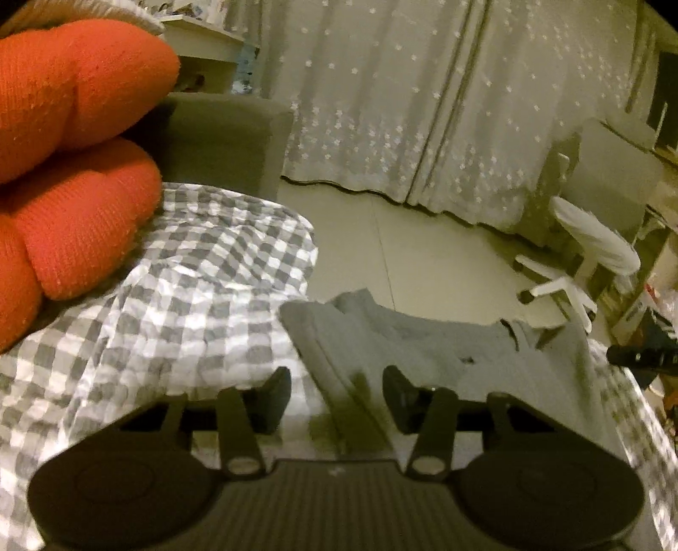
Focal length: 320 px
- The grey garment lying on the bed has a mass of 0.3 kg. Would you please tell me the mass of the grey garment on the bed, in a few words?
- 0.3 kg
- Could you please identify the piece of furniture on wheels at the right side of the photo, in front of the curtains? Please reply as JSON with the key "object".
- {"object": "office chair"}
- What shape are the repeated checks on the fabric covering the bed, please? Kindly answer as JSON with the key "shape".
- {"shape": "square"}
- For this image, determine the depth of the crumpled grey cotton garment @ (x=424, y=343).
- 245mm.
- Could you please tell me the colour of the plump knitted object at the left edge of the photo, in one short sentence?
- It is orange-red.
